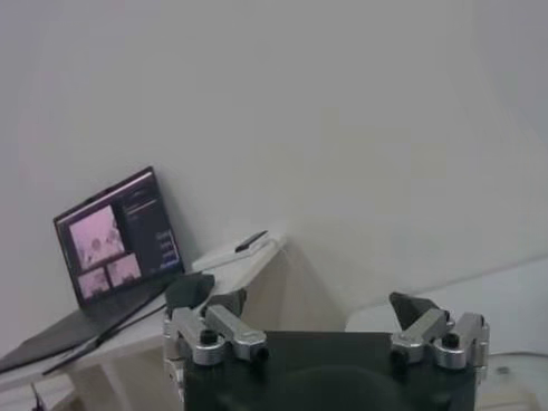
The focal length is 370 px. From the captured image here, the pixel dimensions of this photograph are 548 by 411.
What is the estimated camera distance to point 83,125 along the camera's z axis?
903 mm

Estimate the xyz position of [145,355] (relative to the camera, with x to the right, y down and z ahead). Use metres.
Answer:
(-0.336, 0.395, 0.993)

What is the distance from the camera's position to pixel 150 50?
792mm

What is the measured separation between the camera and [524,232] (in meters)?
0.595

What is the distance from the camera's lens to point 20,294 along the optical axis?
113.0 cm

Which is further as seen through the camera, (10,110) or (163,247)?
(10,110)

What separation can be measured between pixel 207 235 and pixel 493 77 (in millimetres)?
637

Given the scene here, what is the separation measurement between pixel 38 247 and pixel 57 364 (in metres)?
0.604

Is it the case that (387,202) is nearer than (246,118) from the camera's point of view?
Yes

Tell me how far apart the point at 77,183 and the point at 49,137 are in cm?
13.1

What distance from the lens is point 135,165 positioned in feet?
2.860

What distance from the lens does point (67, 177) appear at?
0.958 metres

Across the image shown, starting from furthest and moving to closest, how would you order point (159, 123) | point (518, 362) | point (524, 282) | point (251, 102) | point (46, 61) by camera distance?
point (46, 61) → point (159, 123) → point (251, 102) → point (524, 282) → point (518, 362)

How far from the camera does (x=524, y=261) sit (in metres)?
0.601

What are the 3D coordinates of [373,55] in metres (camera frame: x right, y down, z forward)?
(0.173, -0.261, 0.626)

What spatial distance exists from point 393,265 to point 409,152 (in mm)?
218

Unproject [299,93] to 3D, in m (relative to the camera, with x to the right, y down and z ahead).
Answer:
(0.049, -0.211, 0.690)

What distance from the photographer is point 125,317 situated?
0.641 m

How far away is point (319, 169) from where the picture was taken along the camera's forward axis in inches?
27.86

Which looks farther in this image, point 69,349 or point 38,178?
point 38,178

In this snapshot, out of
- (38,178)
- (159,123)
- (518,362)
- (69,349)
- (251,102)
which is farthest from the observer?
(38,178)

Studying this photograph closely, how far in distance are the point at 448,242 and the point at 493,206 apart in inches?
3.99

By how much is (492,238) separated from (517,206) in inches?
2.72
